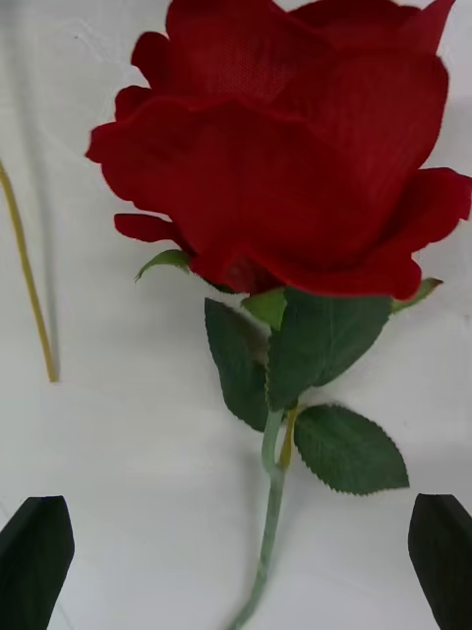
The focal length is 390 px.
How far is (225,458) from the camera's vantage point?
0.169m

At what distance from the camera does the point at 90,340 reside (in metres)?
0.161

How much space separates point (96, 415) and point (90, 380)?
0.018 m

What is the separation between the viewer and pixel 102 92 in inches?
4.98

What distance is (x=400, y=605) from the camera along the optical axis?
180mm

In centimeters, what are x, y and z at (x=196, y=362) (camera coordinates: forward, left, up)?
(15.5, 1.4, -1.9)

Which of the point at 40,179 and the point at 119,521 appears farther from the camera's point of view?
the point at 119,521

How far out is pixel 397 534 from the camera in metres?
0.166

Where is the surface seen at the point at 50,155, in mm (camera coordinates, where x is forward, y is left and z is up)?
(137, 64, 58)

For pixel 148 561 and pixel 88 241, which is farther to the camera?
pixel 148 561

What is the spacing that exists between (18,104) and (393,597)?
25.9cm

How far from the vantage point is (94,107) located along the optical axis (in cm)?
12.9

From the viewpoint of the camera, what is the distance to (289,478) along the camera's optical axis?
0.545 feet

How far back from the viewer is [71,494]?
0.195 metres

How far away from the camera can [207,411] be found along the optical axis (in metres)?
0.162

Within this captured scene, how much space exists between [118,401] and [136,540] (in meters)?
0.084

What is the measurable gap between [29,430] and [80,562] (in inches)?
3.44

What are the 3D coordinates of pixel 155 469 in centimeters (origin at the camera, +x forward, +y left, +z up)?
(17.9, 3.5, -7.1)

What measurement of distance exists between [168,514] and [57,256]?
131 mm

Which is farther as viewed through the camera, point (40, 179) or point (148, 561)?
point (148, 561)

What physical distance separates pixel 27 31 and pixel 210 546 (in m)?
0.224
